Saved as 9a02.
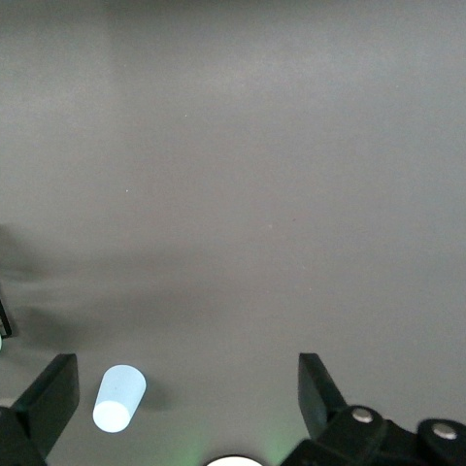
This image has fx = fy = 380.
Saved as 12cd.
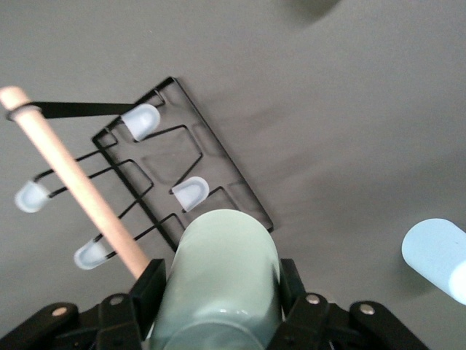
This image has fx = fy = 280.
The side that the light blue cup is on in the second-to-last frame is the left.
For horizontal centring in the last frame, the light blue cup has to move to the left.
